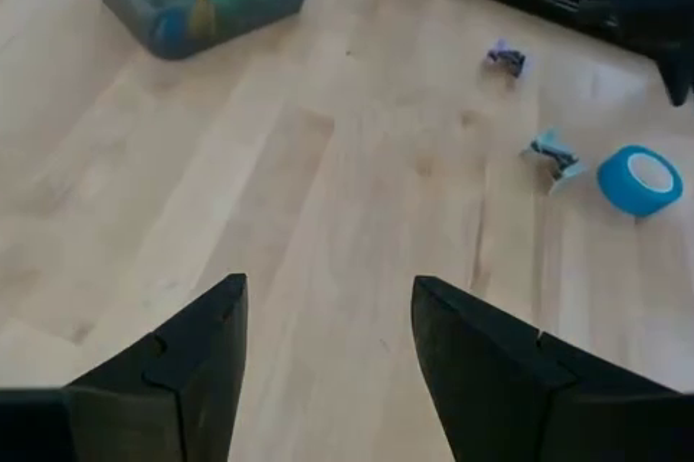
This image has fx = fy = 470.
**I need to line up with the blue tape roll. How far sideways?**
29.8 centimetres right

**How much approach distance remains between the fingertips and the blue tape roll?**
approx. 28.6 centimetres

